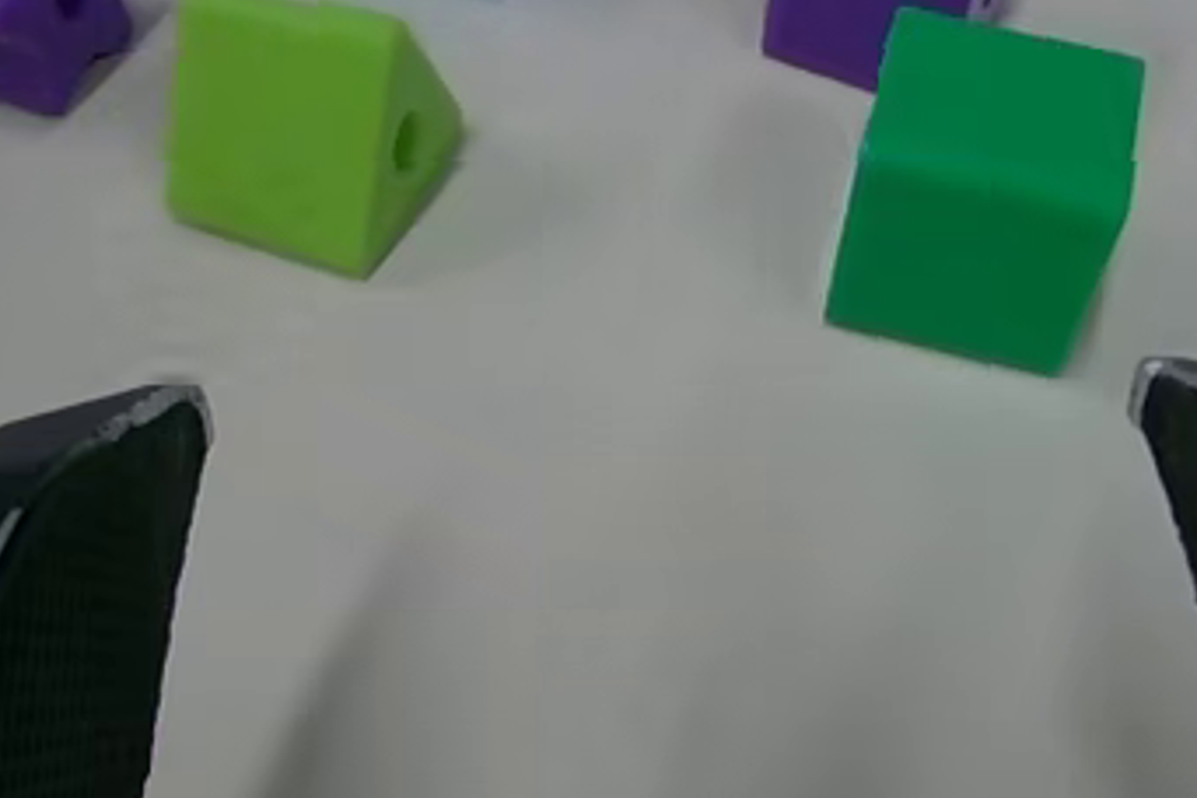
In standard pixel coordinates, does the darker green cube seen at (988, 183) have a smaller x-coordinate than the lime green wedge-shaped block seen at (302, 124)? no
Splitting the image down the middle and listing items per half, on which half's list, right or left, does the darker green cube seen at (988, 183) not appear? left
